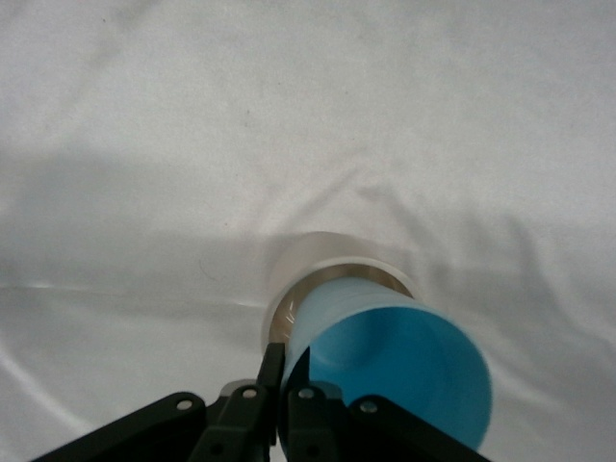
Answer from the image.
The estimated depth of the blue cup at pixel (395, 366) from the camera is 19.3 centimeters.
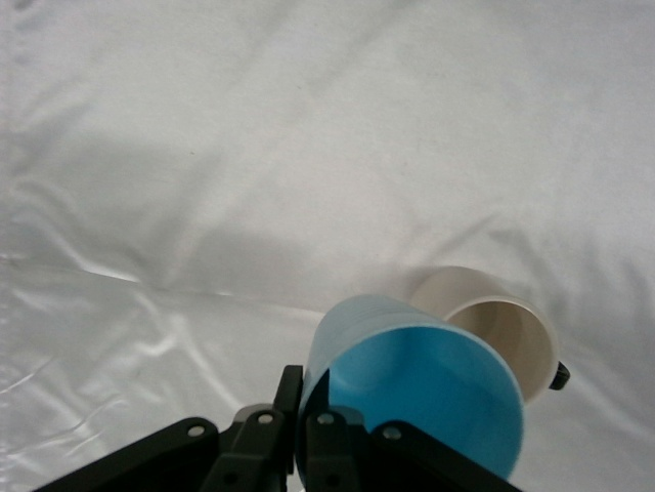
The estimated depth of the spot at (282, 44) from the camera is 30.6 centimeters.
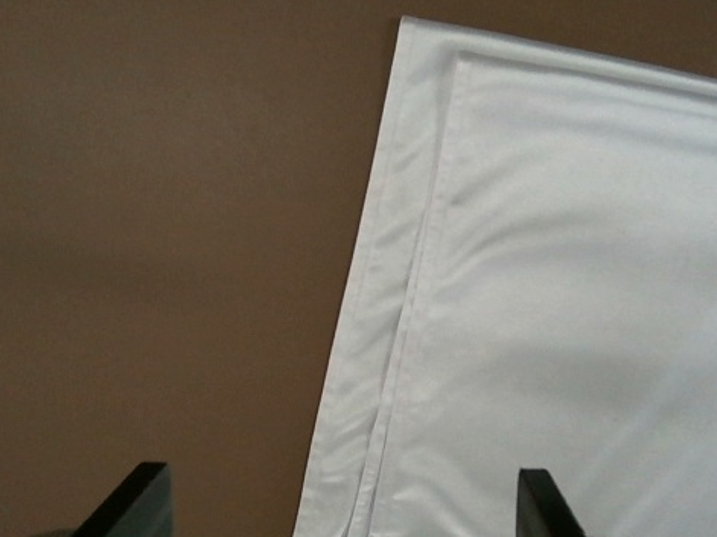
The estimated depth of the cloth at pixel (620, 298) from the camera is 40.7 centimeters.
